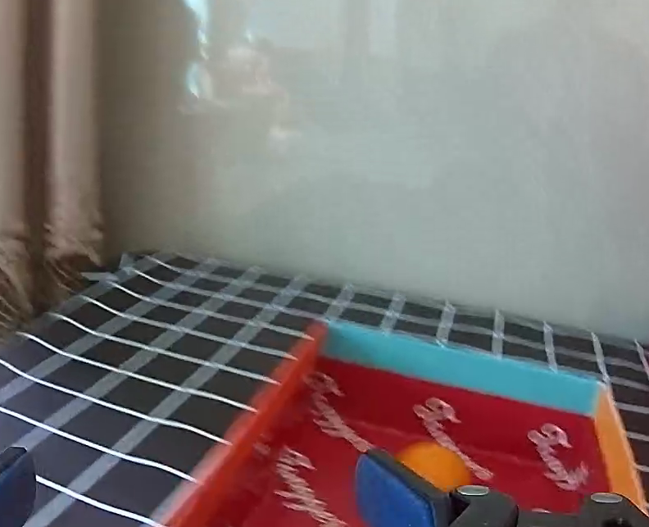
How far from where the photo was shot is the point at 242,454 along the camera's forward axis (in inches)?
9.09

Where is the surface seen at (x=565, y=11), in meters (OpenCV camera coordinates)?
(0.225, -0.224, 0.487)

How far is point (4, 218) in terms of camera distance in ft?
1.685

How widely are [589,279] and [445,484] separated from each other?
1.164 feet

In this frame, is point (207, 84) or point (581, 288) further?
point (207, 84)

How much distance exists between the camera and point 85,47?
53.4 centimetres

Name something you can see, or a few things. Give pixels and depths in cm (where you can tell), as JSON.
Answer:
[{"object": "round smooth orange fruit", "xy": [437, 467]}, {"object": "shallow red cardboard tray", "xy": [221, 467], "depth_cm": 20.5}]

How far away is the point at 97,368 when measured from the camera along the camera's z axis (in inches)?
14.47

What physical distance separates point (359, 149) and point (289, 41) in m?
0.123

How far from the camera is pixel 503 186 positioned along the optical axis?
54.1 cm

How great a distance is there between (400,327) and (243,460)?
0.276 m

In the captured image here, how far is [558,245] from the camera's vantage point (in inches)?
21.24

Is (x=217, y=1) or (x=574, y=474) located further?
(x=217, y=1)

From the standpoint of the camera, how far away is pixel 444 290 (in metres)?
0.577

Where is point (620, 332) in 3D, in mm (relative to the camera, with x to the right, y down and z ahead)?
(288, 59, 536)

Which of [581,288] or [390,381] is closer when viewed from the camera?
[390,381]

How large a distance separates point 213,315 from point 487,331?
22.8cm

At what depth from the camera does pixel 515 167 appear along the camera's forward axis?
0.534 meters
